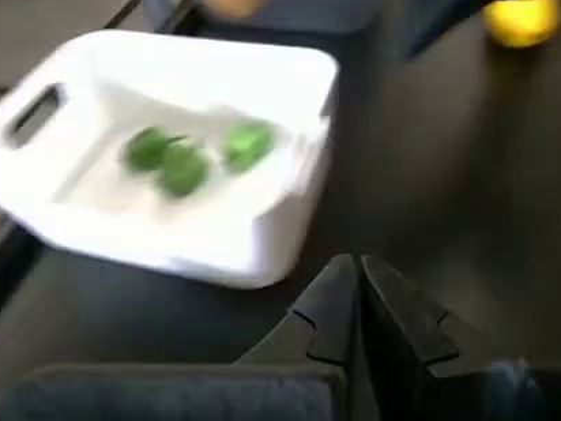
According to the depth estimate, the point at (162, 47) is 307 millimeters from the camera.
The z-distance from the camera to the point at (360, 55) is 404 millimeters.
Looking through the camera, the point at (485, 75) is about 362 millimeters away.
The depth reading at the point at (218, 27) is 462 millimeters.
